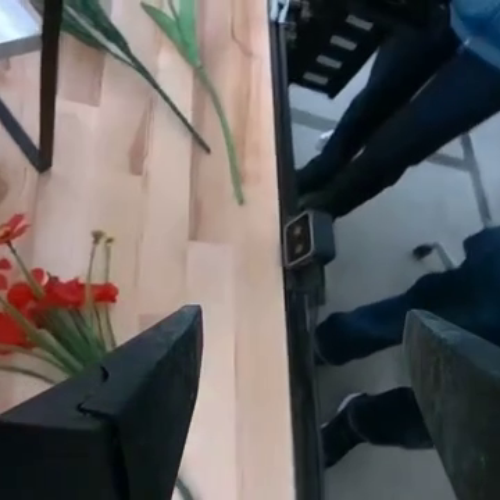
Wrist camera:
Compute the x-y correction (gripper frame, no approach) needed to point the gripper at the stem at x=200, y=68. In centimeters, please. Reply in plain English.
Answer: In the gripper's own frame, pointing the fingers straight at the stem at x=200, y=68 calls for a shift of 8.6 centimeters to the left and 7.8 centimeters up.
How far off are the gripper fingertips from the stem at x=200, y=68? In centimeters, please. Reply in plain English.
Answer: Right now, the stem at x=200, y=68 is 43.9 centimeters from the gripper tips.
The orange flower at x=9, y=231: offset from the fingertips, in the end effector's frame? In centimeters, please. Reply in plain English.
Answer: Measured from the fingertips in the tool frame, the orange flower at x=9, y=231 lies 17.9 centimeters to the left, 3.0 centimeters down and 17.9 centimeters forward.
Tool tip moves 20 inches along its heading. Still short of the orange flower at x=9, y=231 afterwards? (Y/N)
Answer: N
